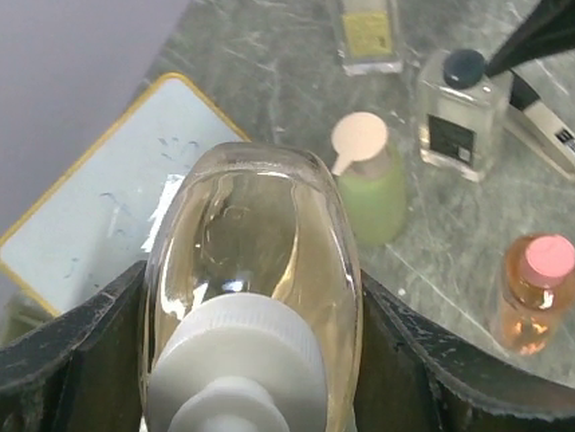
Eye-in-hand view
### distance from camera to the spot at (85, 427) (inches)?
Depth: 3.3 inches.

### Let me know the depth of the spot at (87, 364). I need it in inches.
3.3 inches or so.

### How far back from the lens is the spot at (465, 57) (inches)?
The depth is 18.3 inches.

